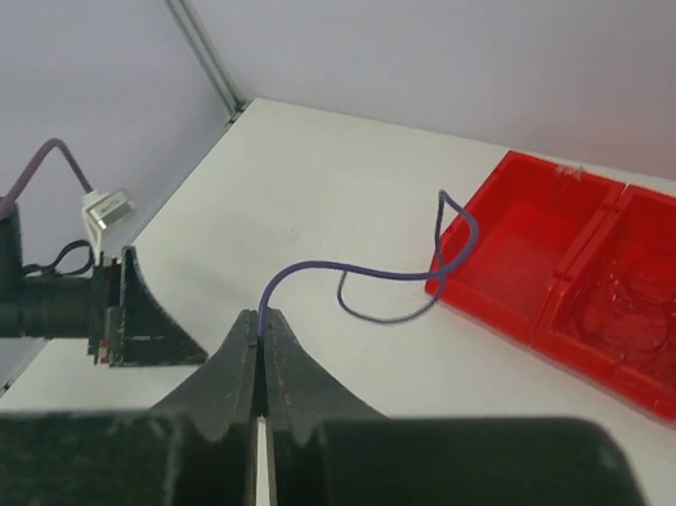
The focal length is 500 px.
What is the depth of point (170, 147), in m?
0.927
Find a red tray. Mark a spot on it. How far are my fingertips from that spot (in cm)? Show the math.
Where the fingertips would meet: pixel (260, 319), depth ≈ 14.9 cm
Red tray: pixel (568, 272), depth ≈ 45.5 cm
Ahead = object depth - fingertip depth = 45.5 - 14.9 = 30.6 cm
Right of the fingertips ≈ 27.8 cm
Down from the fingertips ≈ -0.7 cm
Straight-line distance = √(ahead² + right² + down²) = √(30.6² + 27.8² + (-0.7)²) = 41.3 cm
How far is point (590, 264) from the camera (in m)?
0.467
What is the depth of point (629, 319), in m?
0.477
